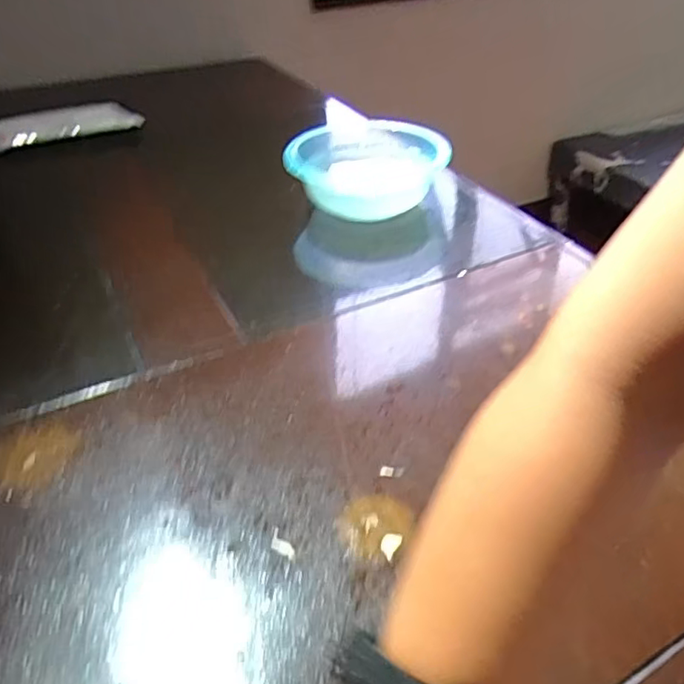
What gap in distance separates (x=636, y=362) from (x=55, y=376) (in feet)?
1.583

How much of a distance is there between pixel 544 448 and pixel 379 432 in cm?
27.2

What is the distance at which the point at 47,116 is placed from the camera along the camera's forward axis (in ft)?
3.230

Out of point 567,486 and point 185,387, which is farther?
point 185,387

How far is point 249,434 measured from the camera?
1.522 ft

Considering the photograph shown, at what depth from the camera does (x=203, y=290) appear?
63.5cm

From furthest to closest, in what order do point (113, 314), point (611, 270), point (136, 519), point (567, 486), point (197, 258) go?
point (197, 258) > point (113, 314) > point (136, 519) > point (611, 270) > point (567, 486)

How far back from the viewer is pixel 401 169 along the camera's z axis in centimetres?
76.8

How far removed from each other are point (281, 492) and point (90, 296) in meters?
0.349

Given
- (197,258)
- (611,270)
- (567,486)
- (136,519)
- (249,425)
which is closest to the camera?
(567,486)

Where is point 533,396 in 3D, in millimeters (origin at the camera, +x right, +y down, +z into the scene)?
(70, 20, 212)

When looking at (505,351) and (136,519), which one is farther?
(505,351)

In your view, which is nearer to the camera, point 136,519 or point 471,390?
point 136,519

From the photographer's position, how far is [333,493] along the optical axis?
414mm

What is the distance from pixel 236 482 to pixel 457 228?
1.479 feet

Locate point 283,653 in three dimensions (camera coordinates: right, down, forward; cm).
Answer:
(-3.2, 17.4, 33.4)

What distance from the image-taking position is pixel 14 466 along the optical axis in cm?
44.9

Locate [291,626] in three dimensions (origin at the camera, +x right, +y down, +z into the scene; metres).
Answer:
(-0.029, 0.165, 0.346)

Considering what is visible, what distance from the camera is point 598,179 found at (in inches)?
66.31

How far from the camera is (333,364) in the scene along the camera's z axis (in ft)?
1.692

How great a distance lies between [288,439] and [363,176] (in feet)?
1.366

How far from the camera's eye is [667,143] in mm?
1689

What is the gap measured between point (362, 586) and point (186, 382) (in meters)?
0.240
